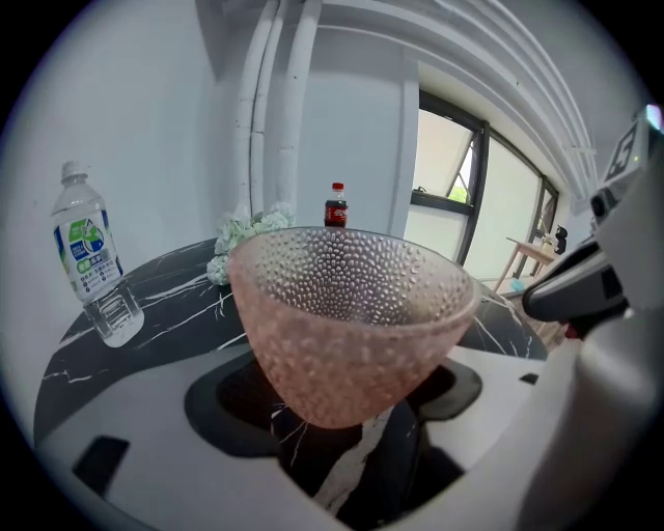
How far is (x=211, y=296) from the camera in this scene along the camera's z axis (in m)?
0.186

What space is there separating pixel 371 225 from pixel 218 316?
0.847m

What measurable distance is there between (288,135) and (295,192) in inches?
8.64

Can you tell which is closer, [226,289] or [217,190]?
[226,289]

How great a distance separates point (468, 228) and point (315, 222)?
1.472m

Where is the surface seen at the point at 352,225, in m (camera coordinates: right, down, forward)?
(0.101, -0.214, 0.847)

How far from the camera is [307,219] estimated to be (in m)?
0.779

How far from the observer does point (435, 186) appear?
1.224 metres

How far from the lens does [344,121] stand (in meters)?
0.610

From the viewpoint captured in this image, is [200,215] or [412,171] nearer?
[200,215]

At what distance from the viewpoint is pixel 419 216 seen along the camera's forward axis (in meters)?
1.184

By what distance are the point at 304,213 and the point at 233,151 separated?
418mm

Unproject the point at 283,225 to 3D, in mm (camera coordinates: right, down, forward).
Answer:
(-76, -58, 226)

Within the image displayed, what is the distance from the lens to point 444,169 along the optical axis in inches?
45.06

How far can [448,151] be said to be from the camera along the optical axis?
105.5 cm

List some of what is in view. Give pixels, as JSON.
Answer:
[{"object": "pink bumpy cup", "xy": [348, 311]}, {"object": "water bottle", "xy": [93, 259]}]

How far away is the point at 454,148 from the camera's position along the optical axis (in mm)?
1035

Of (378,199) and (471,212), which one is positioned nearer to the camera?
(378,199)
